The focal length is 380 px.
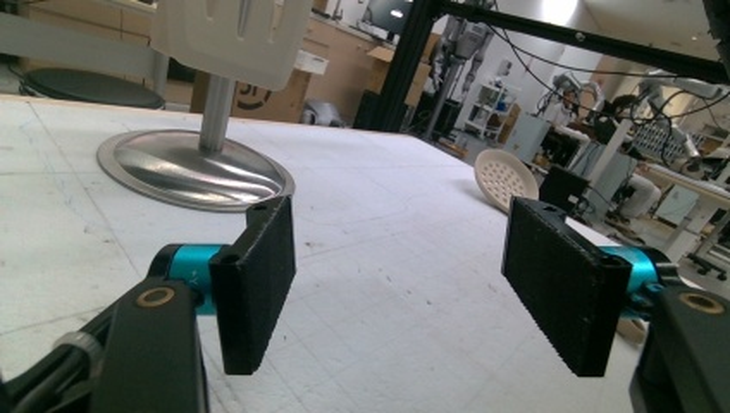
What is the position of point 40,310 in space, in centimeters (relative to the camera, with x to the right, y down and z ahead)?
(-12.8, 4.1, 14.6)

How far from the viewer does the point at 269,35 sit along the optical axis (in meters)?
0.277

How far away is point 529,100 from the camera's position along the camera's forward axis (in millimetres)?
4719

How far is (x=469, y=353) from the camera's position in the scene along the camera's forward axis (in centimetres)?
21.3

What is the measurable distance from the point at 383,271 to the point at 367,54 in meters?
3.270

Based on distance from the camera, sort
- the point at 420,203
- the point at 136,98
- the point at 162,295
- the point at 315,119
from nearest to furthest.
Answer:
the point at 162,295
the point at 420,203
the point at 136,98
the point at 315,119

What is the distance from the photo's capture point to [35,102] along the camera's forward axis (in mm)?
309

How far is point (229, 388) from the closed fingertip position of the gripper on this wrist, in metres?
0.095

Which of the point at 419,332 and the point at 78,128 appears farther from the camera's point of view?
the point at 78,128

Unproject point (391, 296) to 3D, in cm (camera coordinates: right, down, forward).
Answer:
(1.7, 5.7, 23.7)

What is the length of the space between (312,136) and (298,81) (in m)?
1.568

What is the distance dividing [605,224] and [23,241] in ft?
12.485

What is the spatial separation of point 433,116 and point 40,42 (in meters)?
2.750

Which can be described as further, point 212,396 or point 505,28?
point 505,28

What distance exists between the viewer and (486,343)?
22.7 centimetres

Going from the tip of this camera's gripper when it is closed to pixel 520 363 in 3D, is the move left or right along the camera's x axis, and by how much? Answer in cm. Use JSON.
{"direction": "right", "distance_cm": 8.3}

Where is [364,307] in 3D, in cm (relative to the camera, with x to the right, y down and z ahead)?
(-0.1, 5.9, 21.8)

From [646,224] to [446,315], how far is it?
13.714ft

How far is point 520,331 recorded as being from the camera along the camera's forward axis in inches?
9.91

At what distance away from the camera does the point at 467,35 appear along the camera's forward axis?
10.466 feet

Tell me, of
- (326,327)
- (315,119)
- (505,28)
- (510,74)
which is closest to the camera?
(326,327)

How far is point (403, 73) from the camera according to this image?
1450 mm

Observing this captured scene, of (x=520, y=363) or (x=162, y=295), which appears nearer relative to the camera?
(x=162, y=295)

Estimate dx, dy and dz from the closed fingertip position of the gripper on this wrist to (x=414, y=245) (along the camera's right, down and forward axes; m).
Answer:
(0.031, 0.025, 0.202)

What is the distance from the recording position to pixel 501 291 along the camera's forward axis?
29.4 cm

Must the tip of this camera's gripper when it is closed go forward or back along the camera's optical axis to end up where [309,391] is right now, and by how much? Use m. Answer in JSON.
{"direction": "forward", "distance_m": 0.042}

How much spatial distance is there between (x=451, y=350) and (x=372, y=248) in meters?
0.099
